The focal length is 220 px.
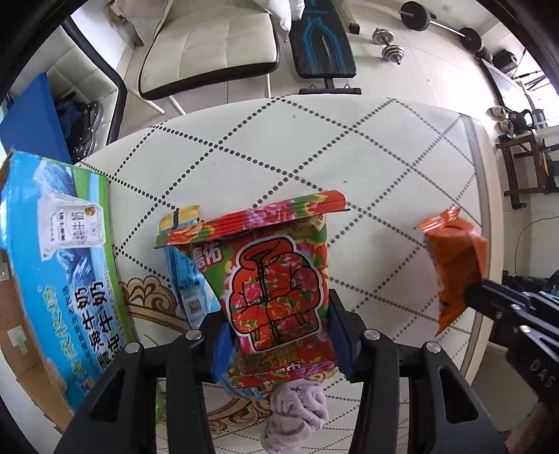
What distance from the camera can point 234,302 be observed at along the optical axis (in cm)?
9.3

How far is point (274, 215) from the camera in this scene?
8.4cm

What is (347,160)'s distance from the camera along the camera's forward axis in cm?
14.8

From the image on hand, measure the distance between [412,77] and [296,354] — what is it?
1430mm

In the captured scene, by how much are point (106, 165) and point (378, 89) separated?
115.3cm

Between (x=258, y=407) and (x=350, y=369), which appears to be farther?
(x=258, y=407)

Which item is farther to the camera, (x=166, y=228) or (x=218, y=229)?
(x=166, y=228)

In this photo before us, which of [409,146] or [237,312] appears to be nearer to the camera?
[237,312]

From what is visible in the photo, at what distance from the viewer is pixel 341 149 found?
14.7cm

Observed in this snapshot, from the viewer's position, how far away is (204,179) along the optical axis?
14.8 cm

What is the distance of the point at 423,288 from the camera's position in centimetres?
15.7

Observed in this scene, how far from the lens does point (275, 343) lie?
0.098 m

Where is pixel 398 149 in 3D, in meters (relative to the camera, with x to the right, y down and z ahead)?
(0.097, -0.072, 0.147)

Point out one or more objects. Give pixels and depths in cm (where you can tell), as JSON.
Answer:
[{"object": "blue packet", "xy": [185, 279], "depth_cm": 12.9}, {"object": "white dotted table", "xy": [314, 147], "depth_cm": 14.7}, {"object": "milk carton box", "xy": [63, 279]}, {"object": "red floral snack packet", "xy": [276, 279], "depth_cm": 9.4}, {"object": "lilac cloth", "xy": [297, 412], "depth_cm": 13.1}]

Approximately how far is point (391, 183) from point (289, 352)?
0.460 ft

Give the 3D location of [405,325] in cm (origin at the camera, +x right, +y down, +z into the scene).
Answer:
(11.4, 8.0, 16.0)

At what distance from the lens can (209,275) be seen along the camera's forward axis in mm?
90

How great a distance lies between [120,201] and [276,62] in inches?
20.77
